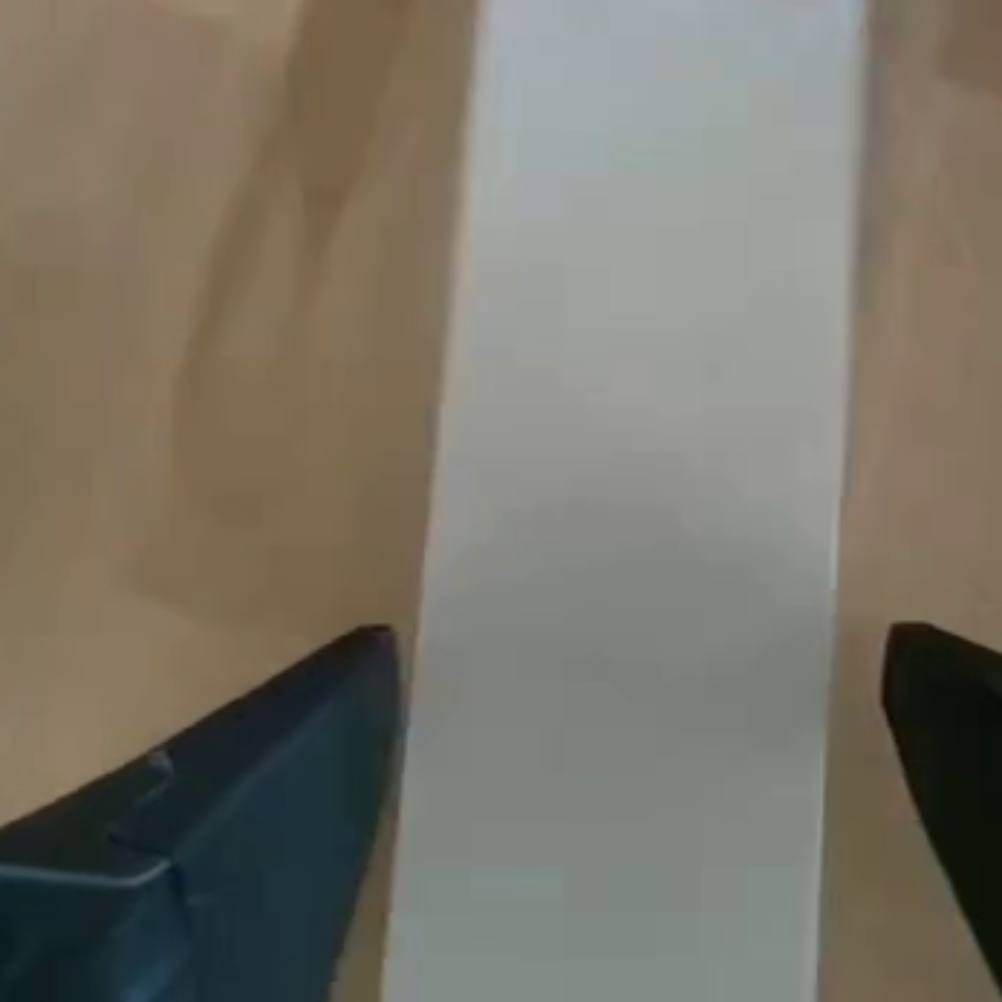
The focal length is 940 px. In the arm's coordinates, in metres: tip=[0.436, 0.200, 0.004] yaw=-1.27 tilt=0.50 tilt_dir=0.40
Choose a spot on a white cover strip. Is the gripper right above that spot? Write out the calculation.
White cover strip: pixel (625, 656)
Spot straight below the gripper: (646, 668)
Gap right in the picture ≈ -0.003 m
Gap up in the picture ≈ 0.002 m
Picture right, in the arm's axes = (cos(yaw), sin(yaw)) = (cos(-1.27), sin(-1.27)) = (0.296, -0.955)
Picture up, in the arm's axes = (-sin(yaw), cos(yaw)) = (0.955, 0.296)
Move = gap right · picture right + gap up · picture up = -0.003 · (0.296, -0.955) + 0.002 · (0.955, 0.296) = (0.001, 0.003) m
Goal = tip + move = (0.436, 0.200) + (0.001, 0.003) = (0.437, 0.203) m
Length of the move = √(0.001² + 0.003²) = 0.003 m
Lined up (within 0.02 m)? 0.003 < 0.02, so yes
